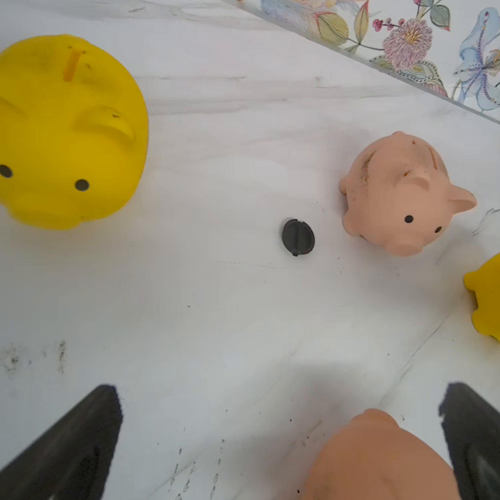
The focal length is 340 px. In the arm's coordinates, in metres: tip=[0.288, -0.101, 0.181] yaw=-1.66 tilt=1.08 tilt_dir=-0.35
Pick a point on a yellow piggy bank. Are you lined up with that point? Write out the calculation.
Yellow piggy bank: at (54, 140)
Where the gripper would land, going straight down: (173, 421)
Error right in the image ≈ -0.098 m
Error up in the image ≈ 0.119 m
Image right, in the arm's axes = (cos(yaw), sin(yaw)) = (cos(-1.66), sin(-1.66)) = (-0.089, -0.996)
Image up, in the arm's axes = (-sin(yaw), cos(yaw)) = (0.996, -0.089)
Move = error right * image right + error up * image up = -0.098 * (-0.089, -0.996) + 0.119 * (0.996, -0.089) = (0.127, 0.087) m
New position = tip + move = (0.288, -0.101) + (0.127, 0.087) = (0.415, -0.014) m
Distance to move = sqrt(0.127^2 + 0.087^2) = 0.154 m
Lined up (within 0.02 m)? 0.154 >= 0.02, so no
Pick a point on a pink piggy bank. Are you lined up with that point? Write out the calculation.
Pink piggy bank: at (396, 186)
Where the gripper would land, going straight down: (173, 421)
Error right in the image ≈ 0.152 m
Error up in the image ≈ 0.169 m
Image right, in the arm's axes = (cos(yaw), sin(yaw)) = (cos(-1.66), sin(-1.66)) = (-0.089, -0.996)
Image up, in the arm's axes = (-sin(yaw), cos(yaw)) = (0.996, -0.089)
Move = error right * image right + error up * image up = 0.152 * (-0.089, -0.996) + 0.169 * (0.996, -0.089) = (0.155, -0.166) m
New position = tip + move = (0.288, -0.101) + (0.155, -0.166) = (0.443, -0.267) m
Distance to move = sqrt(0.155^2 + (-0.166)^2) = 0.227 m
Lined up (within 0.02 m)? 0.227 >= 0.02, so no
